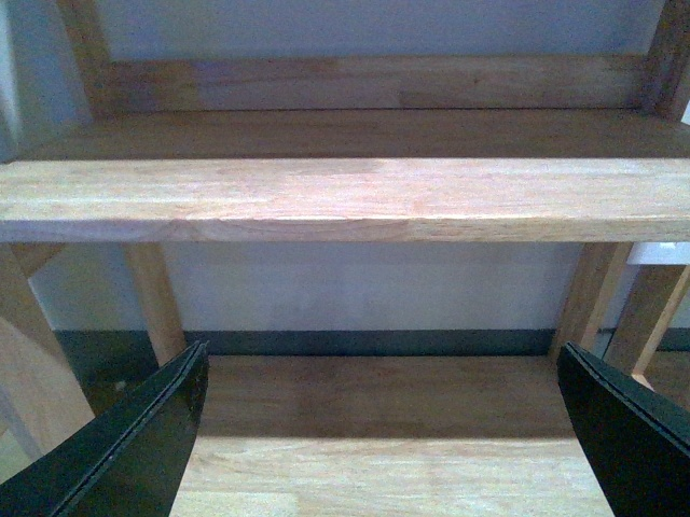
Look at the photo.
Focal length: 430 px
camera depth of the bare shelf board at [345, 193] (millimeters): 303
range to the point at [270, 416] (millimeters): 653
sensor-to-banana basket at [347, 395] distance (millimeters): Banana basket not visible.
